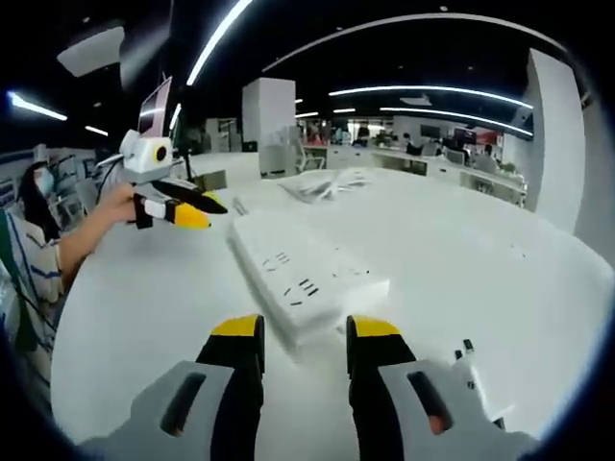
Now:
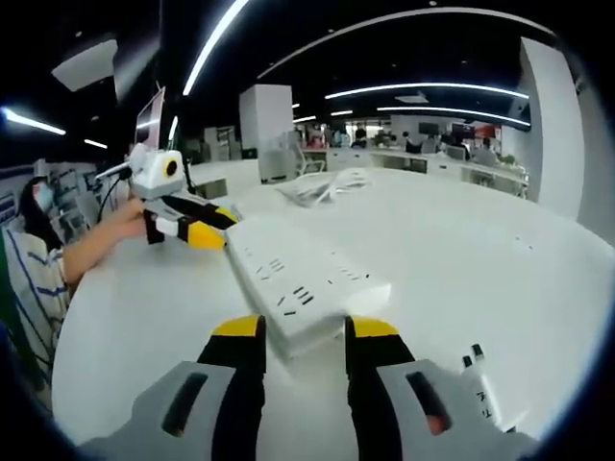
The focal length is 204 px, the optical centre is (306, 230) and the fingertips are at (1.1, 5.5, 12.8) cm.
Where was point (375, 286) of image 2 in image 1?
[375, 282]
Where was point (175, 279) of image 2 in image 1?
[175, 266]
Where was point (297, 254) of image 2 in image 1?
[301, 249]
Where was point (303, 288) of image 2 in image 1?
[308, 280]
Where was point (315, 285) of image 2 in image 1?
[320, 278]
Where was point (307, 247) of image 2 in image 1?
[307, 243]
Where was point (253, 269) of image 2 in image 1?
[259, 261]
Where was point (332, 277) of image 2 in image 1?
[336, 270]
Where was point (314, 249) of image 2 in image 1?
[317, 244]
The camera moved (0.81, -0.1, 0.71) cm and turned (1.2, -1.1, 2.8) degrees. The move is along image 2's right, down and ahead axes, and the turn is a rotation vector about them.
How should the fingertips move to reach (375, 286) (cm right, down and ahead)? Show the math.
Same point in image 1: (375, 282)
Lens distortion: small
Corrected for the turn = (375, 282) rotated by (-1.2, 1.1, -2.8) degrees = (382, 283)
Disparity in x = 382 - 375 = 7 px, too small to triangulate
Estimated depth: about 13.8 cm
Right of the camera: about 5.0 cm
Down from the camera: about 4.1 cm
Offset = (right, down, depth) - fingertips = (5.0, 4.1, 13.8) - (1.1, 5.5, 12.8) = (3.9, -1.4, 1.0) cm
Between the fingers? maybe
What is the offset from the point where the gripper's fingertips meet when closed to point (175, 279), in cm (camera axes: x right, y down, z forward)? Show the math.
Same point in image 1: (175, 266)
Lens distortion: too large to triangulate
Estimated depth: about 20.2 cm
Right of the camera: about -15.6 cm
Down from the camera: about 5.8 cm
Offset = (right, down, depth) - fingertips = (-15.6, 5.8, 20.2) - (1.1, 5.5, 12.8) = (-16.7, 0.3, 7.4) cm
Between the fingers? no
